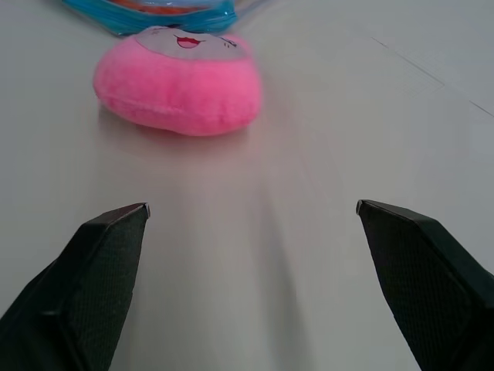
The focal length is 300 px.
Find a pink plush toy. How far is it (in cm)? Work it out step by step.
Position in the image: (181, 81)
Edges: (95, 69), (260, 93)
Apparent size = √((260 − 95)² + (93 − 69)²) = 167 px
True size ≈ 9.4 cm
Distance = focal length × true size / apparent size = 300 × 9.4 / 167 = 16.9 cm
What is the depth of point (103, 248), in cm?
6.7
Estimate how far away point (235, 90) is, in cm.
16.8
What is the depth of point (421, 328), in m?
0.07
